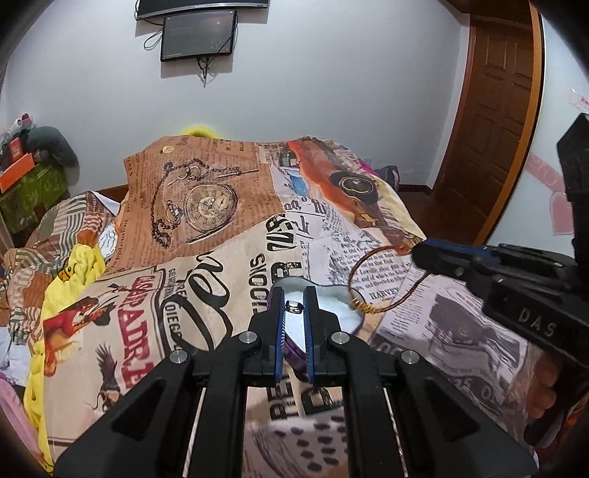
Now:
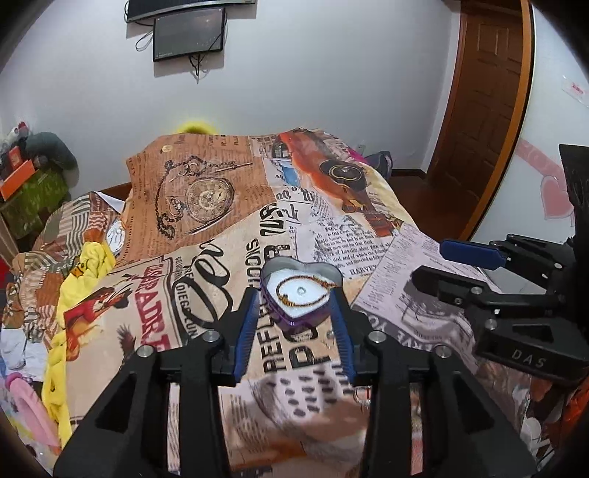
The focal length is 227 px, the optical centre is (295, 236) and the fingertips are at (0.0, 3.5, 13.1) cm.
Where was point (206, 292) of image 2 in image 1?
[200, 314]
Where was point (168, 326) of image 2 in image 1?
[154, 352]
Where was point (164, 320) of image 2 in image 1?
[150, 345]
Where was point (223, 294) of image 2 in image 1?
[221, 317]
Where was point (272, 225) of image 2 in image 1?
[280, 239]
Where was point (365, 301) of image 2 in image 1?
[388, 330]
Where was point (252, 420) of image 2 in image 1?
[256, 473]
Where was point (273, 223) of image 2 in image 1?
[281, 236]
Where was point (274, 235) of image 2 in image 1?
[283, 251]
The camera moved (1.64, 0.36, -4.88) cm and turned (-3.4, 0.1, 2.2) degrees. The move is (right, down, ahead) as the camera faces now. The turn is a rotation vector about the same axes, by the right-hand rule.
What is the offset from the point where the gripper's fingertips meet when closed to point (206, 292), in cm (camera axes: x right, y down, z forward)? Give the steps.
In image 1: (200, 314)
Lens distortion: too large to triangulate
Estimated depth ~ 29.1 cm
Right of the camera ~ -12.3 cm
Down from the camera ~ 7.7 cm
From the fingertips = (right, down, depth) - fingertips = (-12.3, 7.7, 29.1) - (0.0, 3.5, 13.1) = (-12.3, 4.2, 16.0) cm
Would closing now pinch that exact spot? no
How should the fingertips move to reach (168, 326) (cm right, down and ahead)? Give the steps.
In image 1: (154, 352)
Lens distortion: too large to triangulate
Estimated depth ~ 23.0 cm
Right of the camera ~ -15.5 cm
Down from the camera ~ 11.0 cm
From the fingertips = (right, down, depth) - fingertips = (-15.5, 11.0, 23.0) - (0.0, 3.5, 13.1) = (-15.5, 7.5, 9.9) cm
Would closing now pinch that exact spot? no
